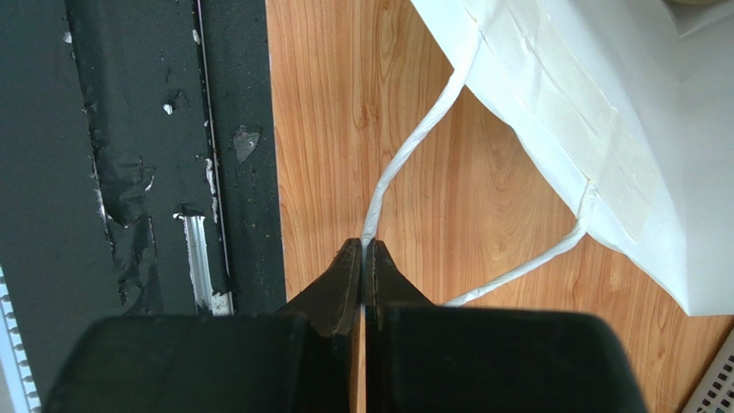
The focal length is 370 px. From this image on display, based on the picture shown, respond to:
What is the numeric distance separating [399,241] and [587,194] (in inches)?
5.81

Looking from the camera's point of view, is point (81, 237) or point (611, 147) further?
point (81, 237)

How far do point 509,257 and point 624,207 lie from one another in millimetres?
154

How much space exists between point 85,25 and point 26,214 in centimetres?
10.8

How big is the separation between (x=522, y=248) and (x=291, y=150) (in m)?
0.201

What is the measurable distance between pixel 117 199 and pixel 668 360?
0.516 meters

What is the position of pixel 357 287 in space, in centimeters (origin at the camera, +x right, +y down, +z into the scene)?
(-0.1, 2.2, 9.5)

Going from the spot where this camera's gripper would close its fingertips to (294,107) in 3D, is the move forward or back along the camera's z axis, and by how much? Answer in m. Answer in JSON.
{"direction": "forward", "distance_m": 0.084}

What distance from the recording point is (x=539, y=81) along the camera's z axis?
132mm

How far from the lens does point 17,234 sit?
0.203 meters

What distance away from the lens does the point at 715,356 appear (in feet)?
1.310

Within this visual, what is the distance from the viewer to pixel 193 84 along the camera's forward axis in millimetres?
215

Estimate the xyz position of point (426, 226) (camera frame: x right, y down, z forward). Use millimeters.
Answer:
(48, 17, 276)

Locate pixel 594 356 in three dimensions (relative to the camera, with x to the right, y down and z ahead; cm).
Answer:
(2.0, 1.3, 3.1)

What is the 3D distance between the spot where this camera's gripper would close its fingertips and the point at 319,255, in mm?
115

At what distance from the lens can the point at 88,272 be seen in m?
0.218

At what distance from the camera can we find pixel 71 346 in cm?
22.5

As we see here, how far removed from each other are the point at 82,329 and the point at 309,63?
21.5 cm

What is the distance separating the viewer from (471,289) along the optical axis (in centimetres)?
29.7

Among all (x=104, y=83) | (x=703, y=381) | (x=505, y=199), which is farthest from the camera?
(x=703, y=381)

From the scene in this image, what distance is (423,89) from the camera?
0.252m

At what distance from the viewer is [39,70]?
0.190m

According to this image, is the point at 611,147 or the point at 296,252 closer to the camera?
the point at 611,147

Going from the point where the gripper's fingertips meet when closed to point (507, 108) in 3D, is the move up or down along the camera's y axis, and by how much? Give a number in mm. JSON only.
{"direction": "up", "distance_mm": 50}

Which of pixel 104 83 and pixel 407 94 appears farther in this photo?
pixel 407 94

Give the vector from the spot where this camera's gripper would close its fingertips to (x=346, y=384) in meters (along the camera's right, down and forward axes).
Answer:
(-0.002, 0.012, -0.089)

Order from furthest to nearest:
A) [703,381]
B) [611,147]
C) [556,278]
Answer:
1. [703,381]
2. [556,278]
3. [611,147]
